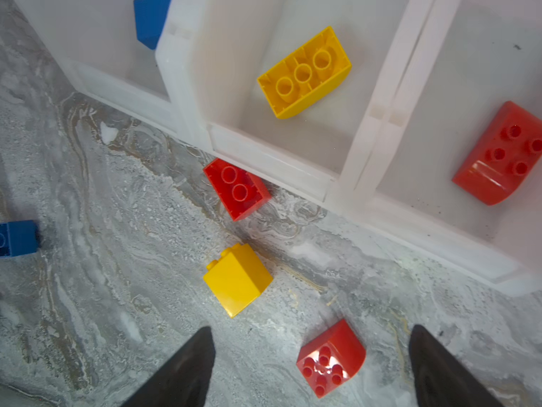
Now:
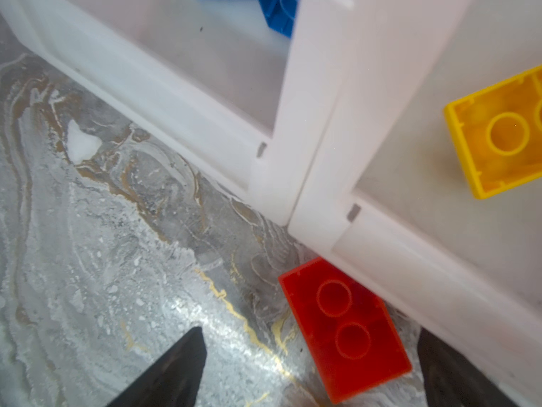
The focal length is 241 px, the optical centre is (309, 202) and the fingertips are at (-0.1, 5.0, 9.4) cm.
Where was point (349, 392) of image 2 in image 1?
[240, 215]
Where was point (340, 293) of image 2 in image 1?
[231, 172]
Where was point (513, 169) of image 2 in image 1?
[289, 101]
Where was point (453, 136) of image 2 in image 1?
[262, 92]
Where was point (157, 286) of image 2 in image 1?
[156, 199]
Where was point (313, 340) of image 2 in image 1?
[222, 195]
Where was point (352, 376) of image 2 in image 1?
[241, 208]
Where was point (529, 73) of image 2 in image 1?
[287, 57]
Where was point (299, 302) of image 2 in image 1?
[214, 179]
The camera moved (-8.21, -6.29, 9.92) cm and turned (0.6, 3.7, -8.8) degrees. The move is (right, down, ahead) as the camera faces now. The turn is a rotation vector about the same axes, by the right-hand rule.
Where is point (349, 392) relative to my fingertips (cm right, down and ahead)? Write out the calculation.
In image 1: (240, 215)
Lens distortion: small
Without the rotation = (240, 215) rotated by (-0.6, -3.7, 8.8) degrees = (221, 206)
Shift in y = 206 - 392 = -186 px
Pixels from centre = 206 - 202 = 4 px
Depth = (focal length * move down - pixels from centre * move ahead) / shift = (241 * (-6.29) - 4 * 9.92) / (-186) = (-1515.89 - 39.68) / (-186) = -1555.57 / (-186) = 8.4 cm
Right of the camera ~ 1.4 cm
Down from the camera ~ 6.2 cm
From the fingertips = (right, down, depth) - fingertips = (1.4, 6.2, 8.4) - (-0.1, 5.0, 9.4) = (1.5, 1.2, -1.0) cm
Between the fingers? yes
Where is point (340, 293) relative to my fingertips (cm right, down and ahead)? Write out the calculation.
In image 1: (231, 172)
Lens distortion: small
Without the rotation = (231, 172) rotated by (-0.6, -3.7, 8.8) degrees = (219, 161)
Shift in y = 161 - 293 = -132 px
Pixels from centre = 161 - 202 = -41 px
Depth = (focal length * move down - pixels from centre * move ahead) / shift = (241 * (-6.29) - (-41) * 9.92) / (-132) = (-1515.89 - (-406.72)) / (-132) = -1109.17 / (-132) = 8.4 cm
Right of the camera ~ 1.1 cm
Down from the camera ~ 3.0 cm
From the fingertips = (right, down, depth) - fingertips = (1.1, 3.0, 8.4) - (-0.1, 5.0, 9.4) = (1.2, -2.0, -1.0) cm
Between the fingers? no
